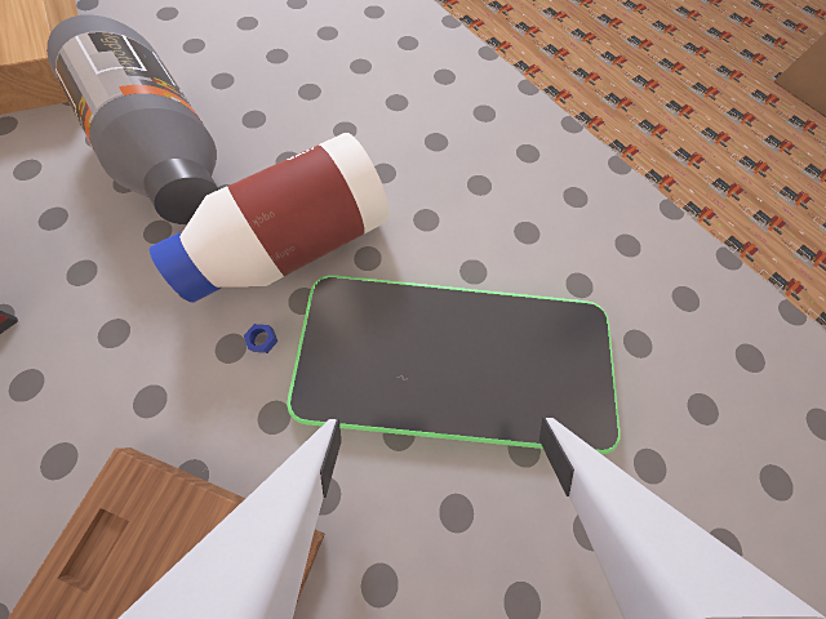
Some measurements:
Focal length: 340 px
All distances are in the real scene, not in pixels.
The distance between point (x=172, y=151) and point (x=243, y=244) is 6.5 centimeters.
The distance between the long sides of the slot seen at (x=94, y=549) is 1.3 centimeters.
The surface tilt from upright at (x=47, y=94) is 11 degrees.
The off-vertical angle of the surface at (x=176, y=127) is 40 degrees.
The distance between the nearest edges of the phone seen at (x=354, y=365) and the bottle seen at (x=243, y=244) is 0.9 centimeters.
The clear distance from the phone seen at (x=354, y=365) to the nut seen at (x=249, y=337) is 1.3 centimeters.
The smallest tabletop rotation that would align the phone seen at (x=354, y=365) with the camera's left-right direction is 5 degrees.
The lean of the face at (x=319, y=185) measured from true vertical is 69 degrees.
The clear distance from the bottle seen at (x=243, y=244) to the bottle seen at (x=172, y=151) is 0.8 centimeters.
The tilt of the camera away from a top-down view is 20 degrees.
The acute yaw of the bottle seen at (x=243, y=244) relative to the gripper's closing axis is 33 degrees.
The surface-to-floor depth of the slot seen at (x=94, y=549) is 0.4 centimeters.
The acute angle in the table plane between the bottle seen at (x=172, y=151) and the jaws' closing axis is 55 degrees.
